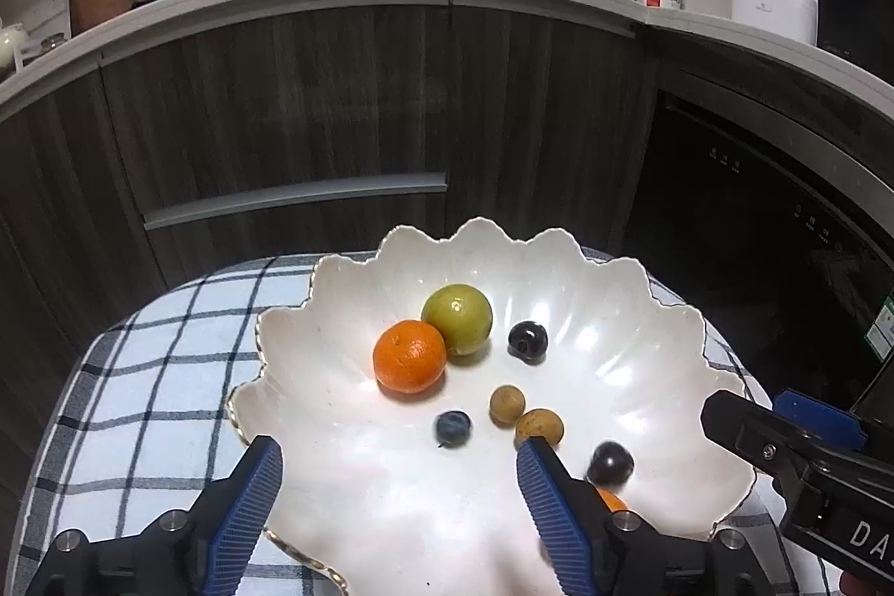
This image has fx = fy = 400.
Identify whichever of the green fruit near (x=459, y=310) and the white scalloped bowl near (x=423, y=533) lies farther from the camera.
The farther one is the green fruit.

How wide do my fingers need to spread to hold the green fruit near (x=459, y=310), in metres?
Approximately 0.038 m.

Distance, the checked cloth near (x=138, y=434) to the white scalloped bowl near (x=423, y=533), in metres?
I'd say 0.202 m.

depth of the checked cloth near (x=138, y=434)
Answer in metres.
That's 0.231 m.

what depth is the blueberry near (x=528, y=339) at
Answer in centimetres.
25.9 cm or so.

